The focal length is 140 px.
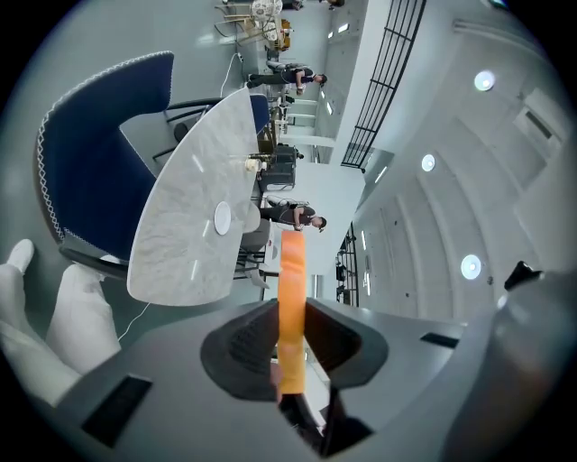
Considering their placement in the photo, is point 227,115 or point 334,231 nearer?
point 227,115

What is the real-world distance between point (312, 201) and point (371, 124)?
3016 mm

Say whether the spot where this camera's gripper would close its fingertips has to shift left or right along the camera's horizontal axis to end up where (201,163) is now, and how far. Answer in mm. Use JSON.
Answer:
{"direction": "left", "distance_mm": 315}

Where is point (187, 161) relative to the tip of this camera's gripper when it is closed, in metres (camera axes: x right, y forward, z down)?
(-0.317, 0.223, -0.269)

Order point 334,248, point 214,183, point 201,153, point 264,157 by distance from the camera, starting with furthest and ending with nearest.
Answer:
point 334,248, point 264,157, point 214,183, point 201,153

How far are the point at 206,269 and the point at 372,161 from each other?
5.742 meters

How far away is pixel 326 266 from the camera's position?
353.3 cm

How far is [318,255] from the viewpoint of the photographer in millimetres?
3555

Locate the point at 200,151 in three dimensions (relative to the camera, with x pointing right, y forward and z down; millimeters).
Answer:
(-302, 376, -278)

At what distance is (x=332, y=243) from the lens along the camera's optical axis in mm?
3670

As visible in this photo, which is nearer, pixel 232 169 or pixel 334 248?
pixel 232 169

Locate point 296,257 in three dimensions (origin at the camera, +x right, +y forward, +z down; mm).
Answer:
(6, 112, 21)

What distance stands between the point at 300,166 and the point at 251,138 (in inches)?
150.23

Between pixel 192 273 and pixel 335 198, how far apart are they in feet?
13.875

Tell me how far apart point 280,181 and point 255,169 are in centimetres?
305.4

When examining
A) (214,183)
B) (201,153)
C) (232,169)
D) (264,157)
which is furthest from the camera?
(264,157)

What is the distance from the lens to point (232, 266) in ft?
2.645

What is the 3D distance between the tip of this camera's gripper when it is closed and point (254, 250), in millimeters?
1654

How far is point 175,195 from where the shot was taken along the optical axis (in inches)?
12.27

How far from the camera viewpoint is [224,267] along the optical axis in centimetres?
69.8

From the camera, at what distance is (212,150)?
0.443m

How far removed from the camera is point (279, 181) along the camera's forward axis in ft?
12.069

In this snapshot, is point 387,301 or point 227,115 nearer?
point 227,115

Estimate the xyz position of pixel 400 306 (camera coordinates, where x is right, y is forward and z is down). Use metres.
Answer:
(3.838, 3.552, 2.541)

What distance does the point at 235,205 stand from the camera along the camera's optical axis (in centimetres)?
79.0

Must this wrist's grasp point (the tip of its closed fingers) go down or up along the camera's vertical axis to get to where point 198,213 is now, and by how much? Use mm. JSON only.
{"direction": "up", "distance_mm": 123}

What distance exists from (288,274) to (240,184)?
0.836 meters
